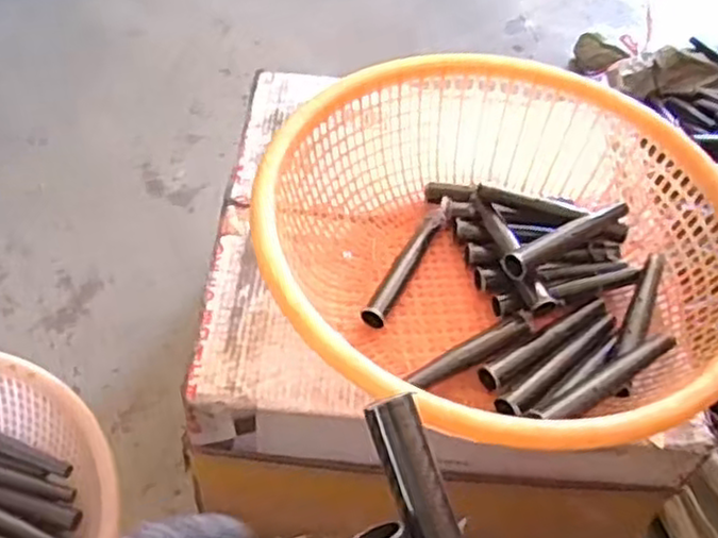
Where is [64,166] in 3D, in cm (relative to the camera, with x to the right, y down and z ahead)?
(-44.0, -15.3, 115.8)

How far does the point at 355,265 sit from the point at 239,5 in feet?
2.87

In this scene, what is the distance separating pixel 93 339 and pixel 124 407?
0.11 m

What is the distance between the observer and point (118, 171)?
45.81 inches

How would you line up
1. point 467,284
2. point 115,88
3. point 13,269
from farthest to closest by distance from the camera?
point 115,88 → point 13,269 → point 467,284

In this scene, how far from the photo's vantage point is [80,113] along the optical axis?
1.23m

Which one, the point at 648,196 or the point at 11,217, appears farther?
the point at 11,217

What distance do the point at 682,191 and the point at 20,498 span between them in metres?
0.74

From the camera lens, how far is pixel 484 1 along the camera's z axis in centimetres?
154.4

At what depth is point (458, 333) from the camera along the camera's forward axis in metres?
0.69

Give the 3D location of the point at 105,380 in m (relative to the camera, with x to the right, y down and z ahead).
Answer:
(-0.315, 0.138, 0.964)

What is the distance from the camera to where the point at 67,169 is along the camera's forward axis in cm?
115.5

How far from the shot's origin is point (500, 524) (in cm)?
88.4

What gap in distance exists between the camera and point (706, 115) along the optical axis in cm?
125.8

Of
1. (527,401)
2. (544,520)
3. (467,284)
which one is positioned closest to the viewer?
(527,401)

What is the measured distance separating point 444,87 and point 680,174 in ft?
0.78

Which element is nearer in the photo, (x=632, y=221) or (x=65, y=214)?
(x=632, y=221)

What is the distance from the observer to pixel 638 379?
0.65 metres

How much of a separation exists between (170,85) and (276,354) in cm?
77.1

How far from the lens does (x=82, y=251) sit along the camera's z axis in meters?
1.08

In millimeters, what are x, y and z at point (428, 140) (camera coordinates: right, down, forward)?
(70, -130, 784)

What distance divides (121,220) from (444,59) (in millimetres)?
576

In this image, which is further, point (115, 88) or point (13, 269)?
point (115, 88)
